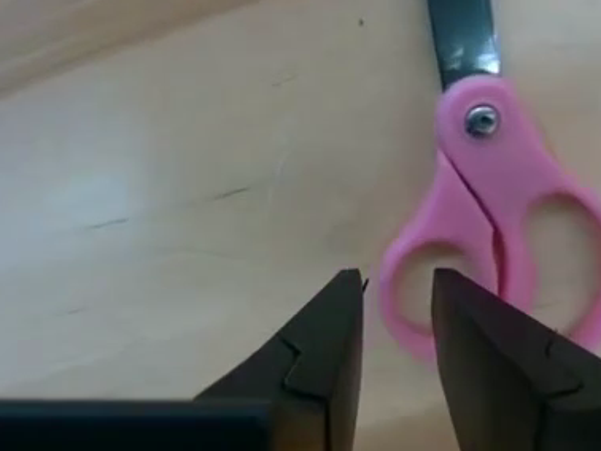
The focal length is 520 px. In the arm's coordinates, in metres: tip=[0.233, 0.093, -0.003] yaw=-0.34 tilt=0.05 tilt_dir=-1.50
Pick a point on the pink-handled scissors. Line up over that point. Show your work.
Pink-handled scissors: pixel (501, 175)
Going straight down, the gripper lands at: (395, 264)
Error right in the image ~ 0.022 m
Error up in the image ~ 0.023 m
Image right, in the arm's axes = (cos(yaw), sin(yaw)) = (cos(-0.34), sin(-0.34)) = (0.943, -0.333)
Image up, in the arm's axes = (-sin(yaw), cos(yaw)) = (0.333, 0.943)
Move = error right * image right + error up * image up = 0.022 * (0.943, -0.333) + 0.023 * (0.333, 0.943) = (0.028, 0.014) m
Target = tip + move = (0.233, 0.093) + (0.028, 0.014) = (0.261, 0.107) m
Distance to move = sqrt(0.028**2 + 0.014**2) = 0.031 m
Lined up to begin with (within 0.02 m)? 0.031 >= 0.02, so no
